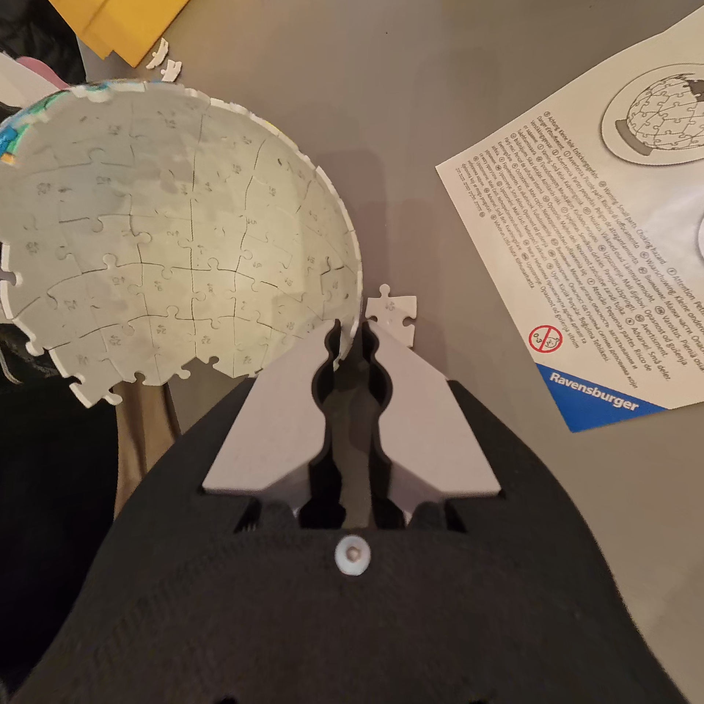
From the camera, how far is the printed instruction sheet near column 609, row 228? -> 12.3 centimeters.
What distance separates the point at column 399, row 360 from the camera? -> 10.4 centimeters.
What's the z-distance of the point at column 373, row 184 from the camera? -> 18.2 centimeters.
